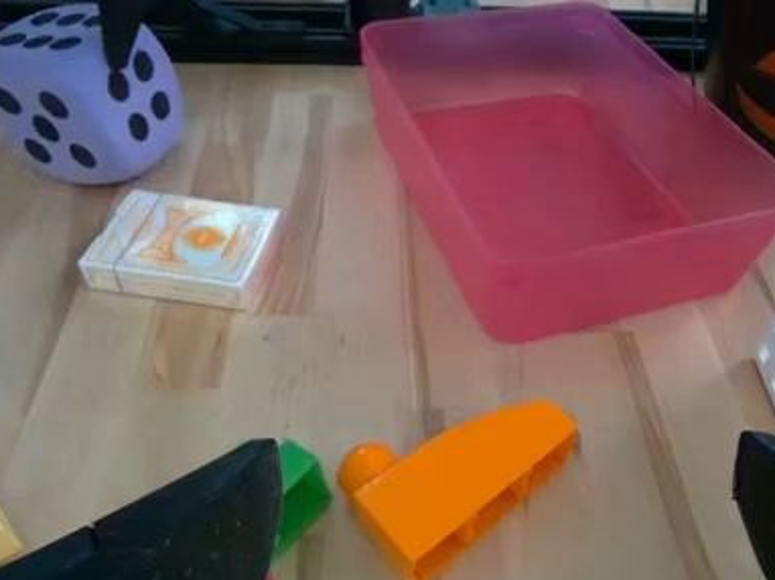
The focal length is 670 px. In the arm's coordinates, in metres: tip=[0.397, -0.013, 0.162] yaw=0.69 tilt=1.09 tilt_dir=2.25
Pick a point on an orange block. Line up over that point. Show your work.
Orange block: pixel (431, 497)
Where the gripper would land: below the picture
Gap right in the picture ≈ -0.020 m
Gap up in the picture ≈ 0.078 m
Picture right, in the arm's axes = (cos(yaw), sin(yaw)) = (cos(0.69), sin(0.69)) = (0.771, 0.637)
Picture up, in the arm's axes = (-sin(yaw), cos(yaw)) = (-0.637, 0.771)
Move = gap right × picture right + gap up × picture up = -0.020 × (0.771, 0.637) + 0.078 × (-0.637, 0.771) = (-0.065, 0.047) m
Target = tip + move = (0.397, -0.013) + (-0.065, 0.047) = (0.332, 0.034) m
Distance to move = √((-0.065)² + 0.047²) = 0.080 m
Lined up before the move (within 0.02 m)? 0.080 ≥ 0.02, so no
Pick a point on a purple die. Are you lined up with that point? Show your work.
Purple die: pixel (88, 118)
Where the gripper would land: below the picture
Gap right in the picture ≈ -0.221 m
Gap up in the picture ≈ 0.293 m
Picture right, in the arm's axes = (cos(yaw), sin(yaw)) = (cos(0.69), sin(0.69)) = (0.771, 0.637)
Picture up, in the arm's axes = (-sin(yaw), cos(yaw)) = (-0.637, 0.771)
Move = gap right × picture right + gap up × picture up = -0.221 × (0.771, 0.637) + 0.293 × (-0.637, 0.771) = (-0.357, 0.085) m
Target = tip + move = (0.397, -0.013) + (-0.357, 0.085) = (0.040, 0.072) m
Distance to move = √((-0.357)² + 0.085²) = 0.367 m
Lined up (within 0.02 m)? 0.367 ≥ 0.02, so no
